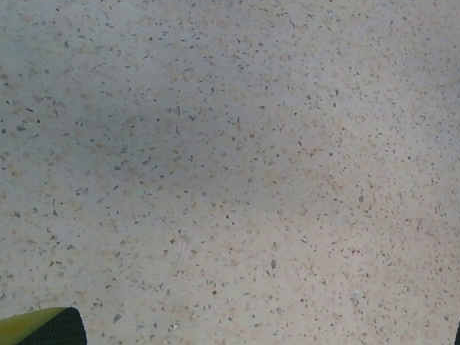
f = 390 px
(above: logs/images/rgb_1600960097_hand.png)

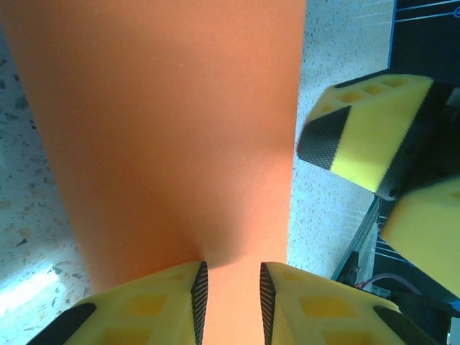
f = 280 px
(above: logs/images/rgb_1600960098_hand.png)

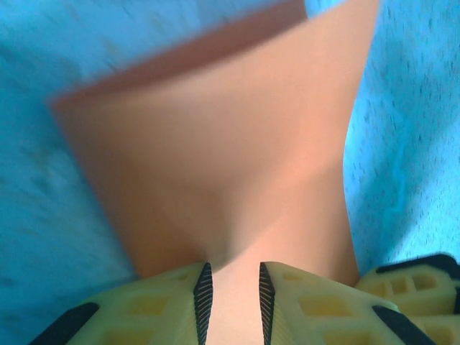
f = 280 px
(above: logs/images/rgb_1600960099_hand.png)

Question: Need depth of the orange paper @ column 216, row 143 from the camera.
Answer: ~87 mm

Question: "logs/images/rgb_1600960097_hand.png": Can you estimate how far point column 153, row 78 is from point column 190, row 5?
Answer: ~64 mm

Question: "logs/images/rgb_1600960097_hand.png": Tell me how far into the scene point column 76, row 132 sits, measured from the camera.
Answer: ~227 mm

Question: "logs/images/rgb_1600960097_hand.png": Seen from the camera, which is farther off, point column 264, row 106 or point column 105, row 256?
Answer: point column 264, row 106

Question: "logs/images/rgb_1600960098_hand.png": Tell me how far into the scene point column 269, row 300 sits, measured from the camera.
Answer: ~74 mm

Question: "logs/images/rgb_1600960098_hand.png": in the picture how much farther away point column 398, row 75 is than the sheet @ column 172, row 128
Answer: ~53 mm

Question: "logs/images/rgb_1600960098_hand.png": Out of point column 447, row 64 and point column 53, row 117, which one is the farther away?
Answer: point column 447, row 64

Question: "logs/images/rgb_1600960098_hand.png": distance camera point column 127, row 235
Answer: ~85 mm

